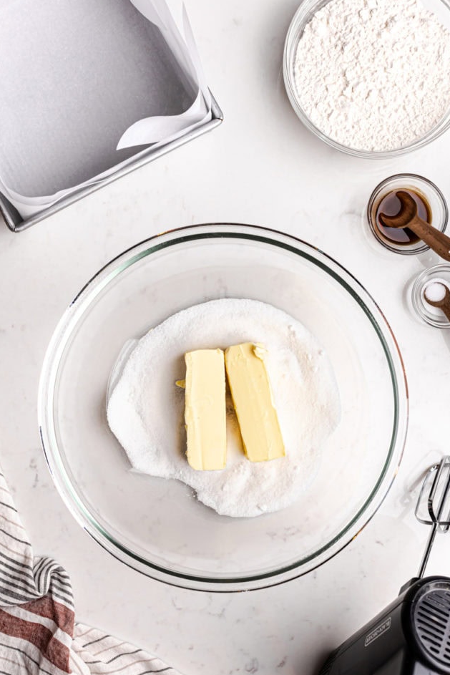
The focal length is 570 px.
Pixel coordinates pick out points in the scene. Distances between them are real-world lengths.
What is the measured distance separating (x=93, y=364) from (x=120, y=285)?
0.13 meters

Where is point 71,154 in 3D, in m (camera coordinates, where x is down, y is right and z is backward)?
(-0.28, -0.23, -0.88)

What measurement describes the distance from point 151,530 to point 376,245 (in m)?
0.57

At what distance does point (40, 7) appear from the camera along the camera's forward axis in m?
0.89

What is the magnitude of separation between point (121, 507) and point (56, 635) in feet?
0.69

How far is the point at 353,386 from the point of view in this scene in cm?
88

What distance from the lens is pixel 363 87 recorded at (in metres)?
0.87

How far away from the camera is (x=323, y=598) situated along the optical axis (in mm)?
910

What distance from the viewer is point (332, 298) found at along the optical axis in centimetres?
89

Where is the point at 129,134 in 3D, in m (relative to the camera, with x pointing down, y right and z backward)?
(-0.29, -0.14, -0.82)

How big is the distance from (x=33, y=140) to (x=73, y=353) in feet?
1.09

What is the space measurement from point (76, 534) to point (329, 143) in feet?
2.36

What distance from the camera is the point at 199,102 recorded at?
831 millimetres

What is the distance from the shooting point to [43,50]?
89 cm

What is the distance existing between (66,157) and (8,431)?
0.44m

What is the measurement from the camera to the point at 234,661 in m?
0.91

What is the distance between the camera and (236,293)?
0.89 m

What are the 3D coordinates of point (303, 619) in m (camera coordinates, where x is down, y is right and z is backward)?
(0.45, 0.13, -0.91)
